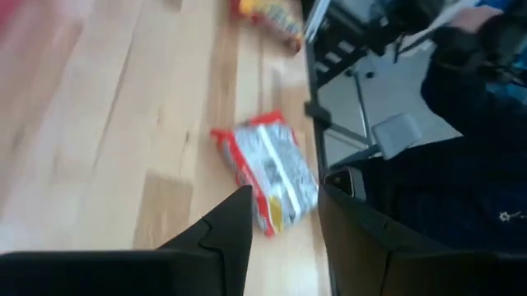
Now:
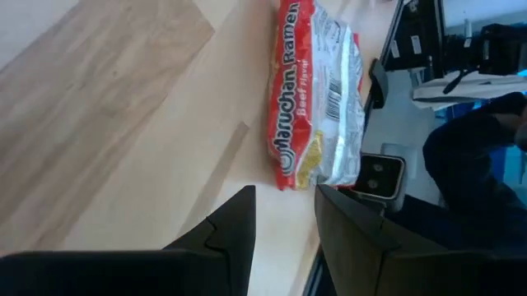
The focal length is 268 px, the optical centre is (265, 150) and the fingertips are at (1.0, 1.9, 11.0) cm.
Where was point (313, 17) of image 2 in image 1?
[237, 139]
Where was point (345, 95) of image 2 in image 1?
[279, 163]
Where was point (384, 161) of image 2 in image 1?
[339, 172]
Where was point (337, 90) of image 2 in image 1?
[272, 165]
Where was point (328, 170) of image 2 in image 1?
[292, 211]
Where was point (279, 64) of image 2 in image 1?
[234, 171]
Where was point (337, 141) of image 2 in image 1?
[287, 192]
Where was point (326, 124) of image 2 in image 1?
[275, 189]
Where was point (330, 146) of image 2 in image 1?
[285, 197]
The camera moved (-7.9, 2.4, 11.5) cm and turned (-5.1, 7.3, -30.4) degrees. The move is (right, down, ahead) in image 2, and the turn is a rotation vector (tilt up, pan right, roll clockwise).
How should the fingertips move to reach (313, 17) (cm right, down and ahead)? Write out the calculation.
In image 1: (237, 139)
Lens distortion: small
Without the rotation = (237, 139) rotated by (5.1, -7.3, 30.4) degrees = (219, 93)
Shift in x = 219 - 313 = -94 px
Pixels from centre = 219 - 265 = -46 px
Depth = (focal length * move right - pixels from centre * move ahead) / shift = (268 * (-7.9) - (-46) * 11.5) / (-94) = (-2117.2 - (-529)) / (-94) = -1588.2 / (-94) = 16.9 cm
Right of the camera = (x - centre x) * depth / focal length = (313 - 265) * 16.9 / 268 = 3.0 cm
Down from the camera = (y - centre y) * depth / focal length = (17 - 150) * 16.9 / 268 = -8.4 cm
Offset = (right, down, depth) - fingertips = (3.0, -8.4, 16.9) - (1.0, 1.9, 11.0) = (2.0, -10.3, 5.9) cm
Between the fingers? no
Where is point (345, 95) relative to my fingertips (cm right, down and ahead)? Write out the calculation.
In image 1: (279, 163)
Lens distortion: small
Without the rotation = (279, 163) rotated by (5.1, -7.3, 30.4) degrees = (244, 137)
Shift in x = 244 - 345 = -101 px
Pixels from centre = 244 - 265 = -21 px
Depth = (focal length * move right - pixels from centre * move ahead) / shift = (268 * (-7.9) - (-21) * 11.5) / (-101) = (-2117.2 - (-241.5)) / (-101) = -1875.7 / (-101) = 18.6 cm
Right of the camera = (x - centre x) * depth / focal length = (345 - 265) * 18.6 / 268 = 5.6 cm
Down from the camera = (y - centre y) * depth / focal length = (95 - 150) * 18.6 / 268 = -3.8 cm
Offset = (right, down, depth) - fingertips = (5.6, -3.8, 18.6) - (1.0, 1.9, 11.0) = (4.6, -5.7, 7.6) cm
Between the fingers? no
